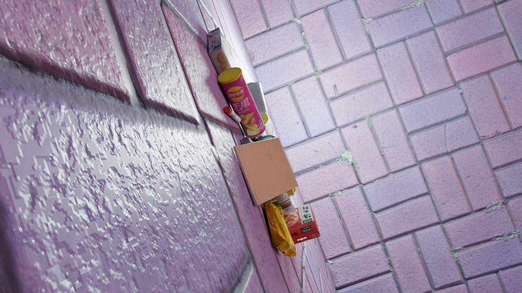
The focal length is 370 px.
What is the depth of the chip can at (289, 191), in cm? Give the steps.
Edges: (264, 135), (294, 193)
True size across the line of sight ≈ 21.5 cm
Size in the image = √((294 - 264)² + (193 - 135)²) = 65 px
Distance from the camera = focal length · true size / size in the image = 370 · 21.5 / 65 = 122.4 cm
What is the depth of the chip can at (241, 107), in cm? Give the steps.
Edges: (226, 69), (259, 136)
True size across the line of sight ≈ 21.6 cm
Size in the image = √((259 - 226)² + (136 - 69)²) = 75 px
Distance from the camera = focal length · true size / size in the image = 370 · 21.6 / 75 = 106.6 cm
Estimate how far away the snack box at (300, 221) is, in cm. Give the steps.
Edges: (296, 207), (307, 240)
True size across the line of sight ≈ 10.6 cm
Size in the image = √((307 - 296)² + (240 - 207)²) = 35 px
Distance from the camera = focal length · true size / size in the image = 370 · 10.6 / 35 = 112.1 cm
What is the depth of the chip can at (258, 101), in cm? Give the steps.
Edges: (249, 82), (266, 122)
True size across the line of sight ≈ 17.6 cm
Size in the image = √((266 - 249)² + (122 - 82)²) = 43 px
Distance from the camera = focal length · true size / size in the image = 370 · 17.6 / 43 = 151.4 cm
